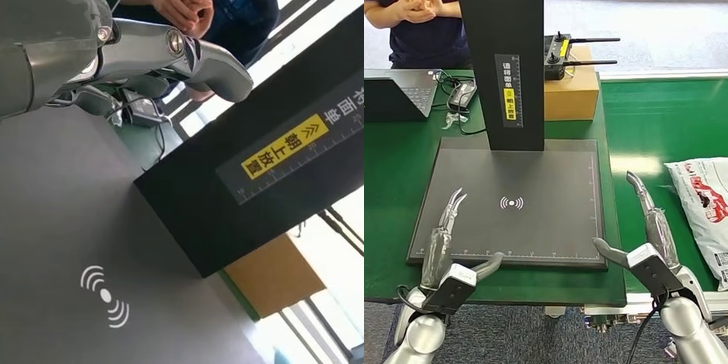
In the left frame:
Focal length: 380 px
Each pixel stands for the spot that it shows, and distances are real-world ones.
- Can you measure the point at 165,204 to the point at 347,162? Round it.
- 21 centimetres
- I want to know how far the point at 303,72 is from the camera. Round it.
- 39 centimetres
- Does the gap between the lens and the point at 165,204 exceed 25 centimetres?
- Yes
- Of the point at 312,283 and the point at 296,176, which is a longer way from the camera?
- The point at 312,283
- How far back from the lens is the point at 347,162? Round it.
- 40 centimetres
